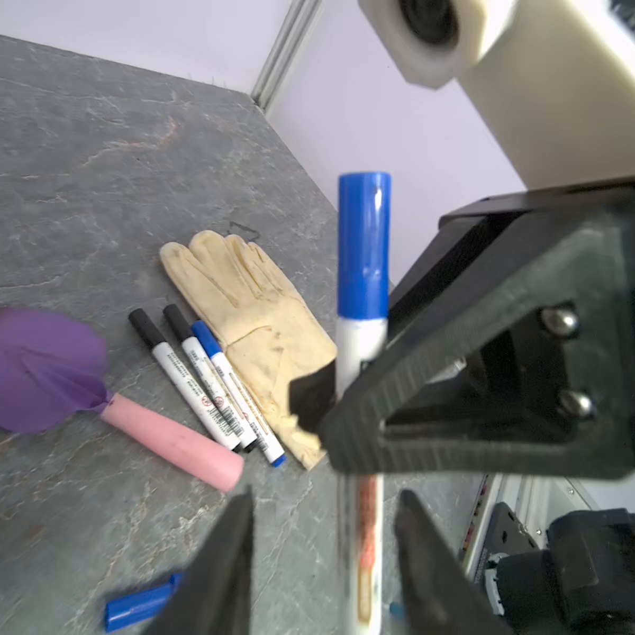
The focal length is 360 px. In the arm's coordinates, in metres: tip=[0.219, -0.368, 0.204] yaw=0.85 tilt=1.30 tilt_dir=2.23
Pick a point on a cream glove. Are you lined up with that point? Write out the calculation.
Cream glove: pixel (246, 297)
Where the gripper would land if lowered vertically: (135, 611)
Offset right in the image: about 0.029 m
Offset up in the image: about 0.244 m
Image right, in the arm's axes = (cos(yaw), sin(yaw)) = (cos(0.85), sin(0.85)) = (0.660, 0.751)
Image up, in the arm's axes = (-sin(yaw), cos(yaw)) = (-0.751, 0.660)
Move = offset right * image right + offset up * image up = 0.029 * (0.660, 0.751) + 0.244 * (-0.751, 0.660) = (-0.164, 0.183) m
Goal = tip + move = (0.219, -0.368) + (-0.164, 0.183) = (0.055, -0.185) m
Distance to move = sqrt((-0.164)^2 + 0.183^2) = 0.246 m
Lined up (within 0.02 m)? 0.246 >= 0.02, so no
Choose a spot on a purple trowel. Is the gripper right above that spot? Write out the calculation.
Purple trowel: pixel (21, 368)
Where the gripper would land if lowered vertically: (135, 611)
Offset right in the image: about -0.104 m
Offset up in the image: about 0.102 m
Image right, in the arm's axes = (cos(yaw), sin(yaw)) = (cos(0.85), sin(0.85)) = (0.660, 0.751)
Image up, in the arm's axes = (-sin(yaw), cos(yaw)) = (-0.751, 0.660)
Move = offset right * image right + offset up * image up = -0.104 * (0.660, 0.751) + 0.102 * (-0.751, 0.660) = (-0.145, -0.011) m
Goal = tip + move = (0.219, -0.368) + (-0.145, -0.011) = (0.074, -0.379) m
Distance to move = sqrt((-0.145)^2 + (-0.011)^2) = 0.145 m
Lined up (within 0.02 m)? 0.145 >= 0.02, so no
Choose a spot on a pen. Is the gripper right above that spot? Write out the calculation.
Pen: pixel (357, 352)
Where the gripper would land if lowered vertically: (135, 611)
Offset right in the image: about -0.006 m, ignoring height (the point only appears right of the landing spot because of the viewpoint)
Offset up in the image: about 0.029 m
Image right, in the arm's axes = (cos(yaw), sin(yaw)) = (cos(0.85), sin(0.85)) = (0.660, 0.751)
Image up, in the arm's axes = (-sin(yaw), cos(yaw)) = (-0.751, 0.660)
Move = offset right * image right + offset up * image up = -0.006 * (0.660, 0.751) + 0.029 * (-0.751, 0.660) = (-0.026, 0.015) m
Goal = tip + move = (0.219, -0.368) + (-0.026, 0.015) = (0.193, -0.353) m
Distance to move = sqrt((-0.026)^2 + 0.015^2) = 0.030 m
Lined up (within 0.02 m)? 0.030 >= 0.02, so no
